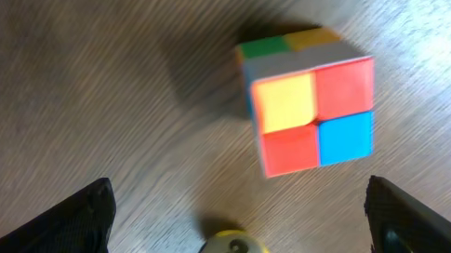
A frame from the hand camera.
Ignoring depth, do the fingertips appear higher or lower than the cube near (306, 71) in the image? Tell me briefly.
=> The fingertips are lower in the image.
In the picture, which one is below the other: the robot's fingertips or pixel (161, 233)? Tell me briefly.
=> Pixel (161, 233) appears below the robot's fingertips in the picture.
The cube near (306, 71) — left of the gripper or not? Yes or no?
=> no
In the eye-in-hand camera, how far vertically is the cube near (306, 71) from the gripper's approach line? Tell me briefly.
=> Moving 26 millimeters up aligns it.
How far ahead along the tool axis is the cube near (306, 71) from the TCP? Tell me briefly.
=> Around 39 millimeters forward.
